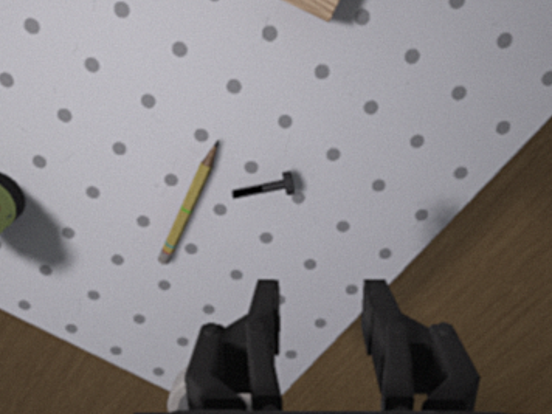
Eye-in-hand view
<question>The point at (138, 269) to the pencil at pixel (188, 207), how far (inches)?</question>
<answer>The direct distance between the point at (138, 269) and the pencil at pixel (188, 207) works out to 3.4 inches.</answer>
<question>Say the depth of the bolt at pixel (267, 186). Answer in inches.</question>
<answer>The camera is separated from the bolt at pixel (267, 186) by 13.7 inches.</answer>
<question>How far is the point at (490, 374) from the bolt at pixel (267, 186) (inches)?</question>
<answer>From the point at (490, 374) to the bolt at pixel (267, 186) it is 50.5 inches.</answer>
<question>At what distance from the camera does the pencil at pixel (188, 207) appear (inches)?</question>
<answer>The image puts the pencil at pixel (188, 207) at a depth of 14.2 inches.</answer>
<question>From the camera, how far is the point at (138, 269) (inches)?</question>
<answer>The estimated depth of the point at (138, 269) from the camera is 15.8 inches.</answer>
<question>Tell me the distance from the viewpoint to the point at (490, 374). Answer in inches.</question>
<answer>Measured from the camera, the point at (490, 374) is 52.7 inches away.</answer>
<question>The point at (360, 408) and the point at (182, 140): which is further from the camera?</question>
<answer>Between the point at (360, 408) and the point at (182, 140), the more distant from the lens is the point at (360, 408).</answer>
